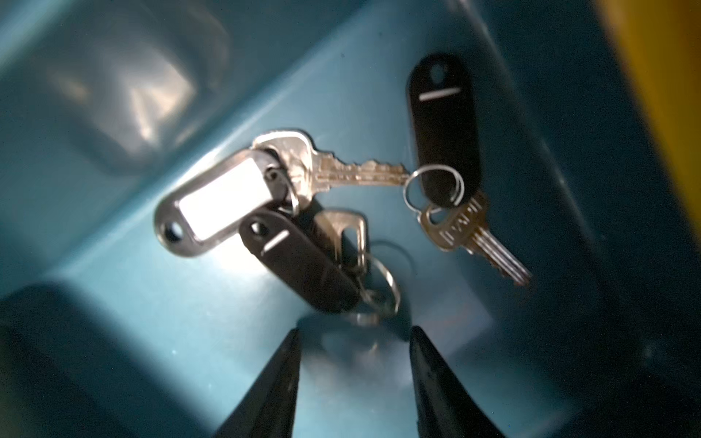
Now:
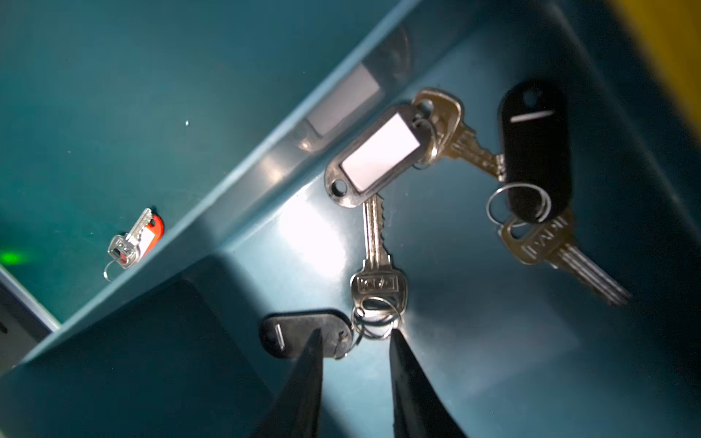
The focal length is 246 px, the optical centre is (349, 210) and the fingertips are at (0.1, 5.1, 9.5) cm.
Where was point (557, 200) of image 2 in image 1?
[469, 182]
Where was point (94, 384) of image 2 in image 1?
out of view
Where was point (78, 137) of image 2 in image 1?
out of view
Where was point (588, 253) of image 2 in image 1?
[498, 236]
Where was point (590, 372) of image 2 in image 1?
[500, 349]
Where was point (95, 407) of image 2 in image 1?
out of view
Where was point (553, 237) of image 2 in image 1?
[468, 222]
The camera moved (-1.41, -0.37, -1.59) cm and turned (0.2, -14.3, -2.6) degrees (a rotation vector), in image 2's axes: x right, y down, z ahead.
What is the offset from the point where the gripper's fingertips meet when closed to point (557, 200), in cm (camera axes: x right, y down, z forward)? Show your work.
Match in image 1: (469, 182)
Lens distortion: small
Without the rotation = (469, 182) rotated by (-0.2, 14.3, 2.6) degrees = (559, 186)
Parallax in y = 186 - 200 = -14 px
Pixels from centre = 186 - 210 = -24 px
Depth = (focal length * move down - pixels from centre * move ahead) / parallax = (246 * (-0.37) - (-24) * (-1.59)) / (-14) = (-91.02 - 38.16) / (-14) = -129.18 / (-14) = 9.2 cm
Right of the camera = (x - centre x) * depth / focal length = (557 - 349) * 9.2 / 246 = 7.8 cm
Down from the camera = (y - centre y) * depth / focal length = (200 - 210) * 9.2 / 246 = -0.4 cm
Offset = (right, down, depth) - fingertips = (7.8, -0.4, 9.2) - (0.1, 5.1, 9.5) = (7.7, -5.5, -0.3) cm
Between the fingers? no
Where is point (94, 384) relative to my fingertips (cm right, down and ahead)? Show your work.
Match in image 1: out of view, so can't triangulate
Estimated depth ≈ 7.9 cm
Right of the camera ≈ -8.2 cm
Down from the camera ≈ 5.3 cm
Offset = (right, down, depth) - fingertips = (-8.2, 5.3, 7.9) - (0.1, 5.1, 9.5) = (-8.3, 0.2, -1.6) cm
Between the fingers? no
